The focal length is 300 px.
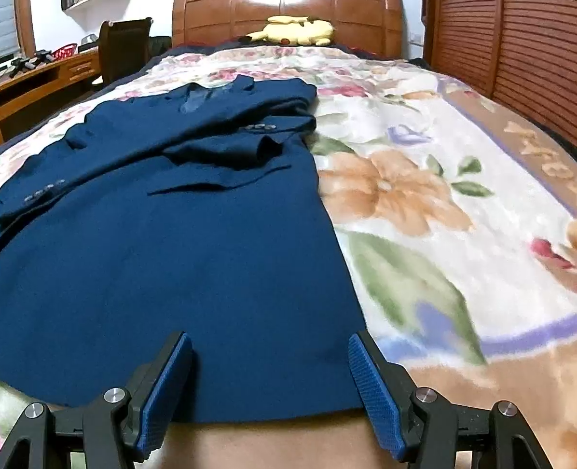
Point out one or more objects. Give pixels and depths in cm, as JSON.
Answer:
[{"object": "blue jacket", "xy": [157, 269], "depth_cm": 16.1}]

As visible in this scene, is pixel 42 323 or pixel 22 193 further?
pixel 22 193

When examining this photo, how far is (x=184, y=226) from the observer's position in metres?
0.195

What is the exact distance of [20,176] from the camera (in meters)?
0.307

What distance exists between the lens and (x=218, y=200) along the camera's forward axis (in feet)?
0.717

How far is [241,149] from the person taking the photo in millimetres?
254

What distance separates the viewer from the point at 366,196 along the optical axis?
0.246 m

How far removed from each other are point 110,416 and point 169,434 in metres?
0.046

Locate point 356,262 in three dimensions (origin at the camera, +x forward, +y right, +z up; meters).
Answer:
(0.173, 0.041, -0.016)

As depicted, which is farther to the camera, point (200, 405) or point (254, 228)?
point (254, 228)

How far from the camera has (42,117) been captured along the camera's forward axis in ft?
3.675

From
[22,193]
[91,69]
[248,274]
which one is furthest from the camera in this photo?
[91,69]

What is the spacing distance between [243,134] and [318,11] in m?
1.669

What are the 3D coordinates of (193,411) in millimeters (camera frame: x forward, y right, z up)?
(96, -36, -68)

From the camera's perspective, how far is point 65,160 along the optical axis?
309 millimetres

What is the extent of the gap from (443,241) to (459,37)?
4.141 ft

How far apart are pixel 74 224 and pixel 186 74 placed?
982 mm

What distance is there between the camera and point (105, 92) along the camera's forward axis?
0.910 meters
